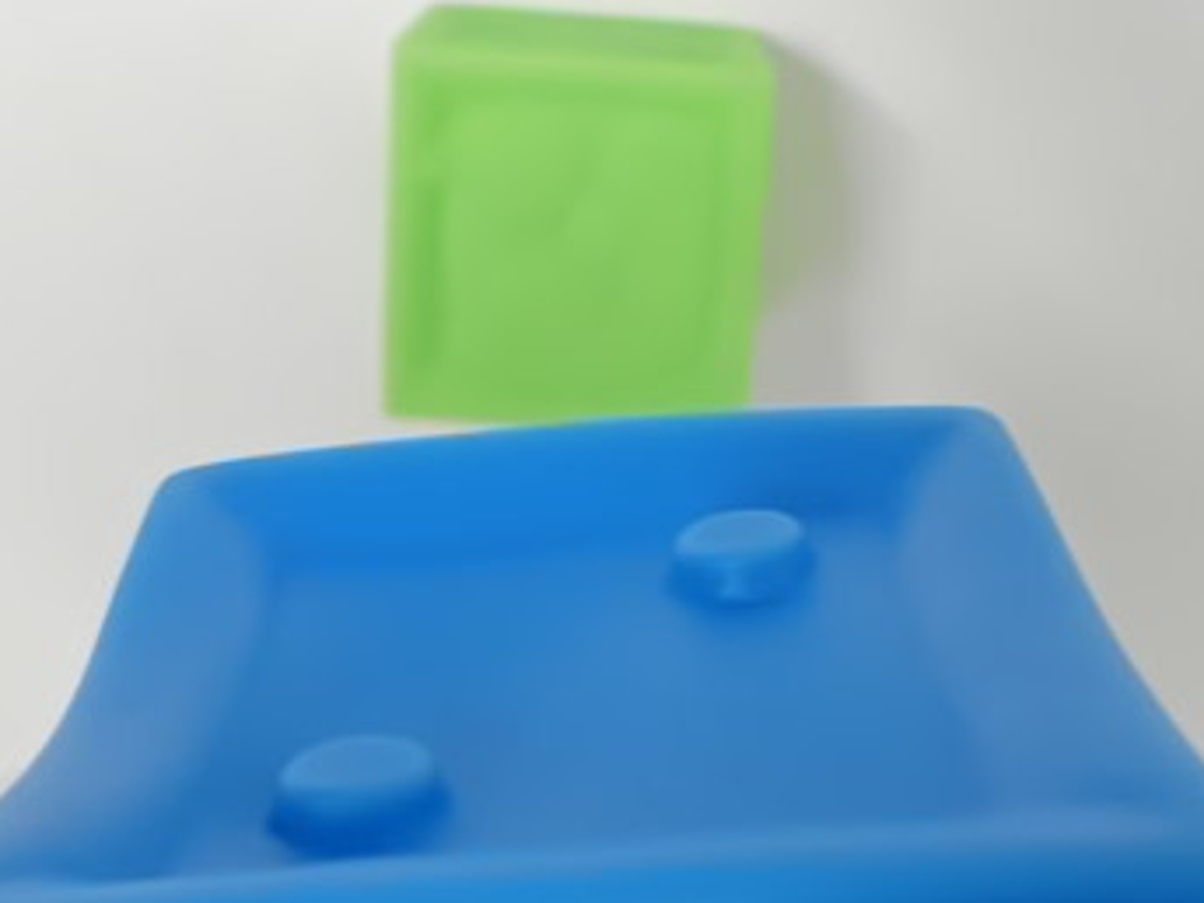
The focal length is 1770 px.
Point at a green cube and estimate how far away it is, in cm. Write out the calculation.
Pixel: (582, 162)
Edge pixels: (394, 211), (761, 222)
Size in the image = sqrt((761 - 394)**2 + (222 - 211)**2) = 367 px
True size ~ 5.2 cm
Distance from the camera = focal length * true size / size in the image = 1770 * 5.2 / 367 = 25.1 cm
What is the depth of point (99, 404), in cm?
31.0
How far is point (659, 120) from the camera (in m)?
0.25
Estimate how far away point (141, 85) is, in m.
0.29
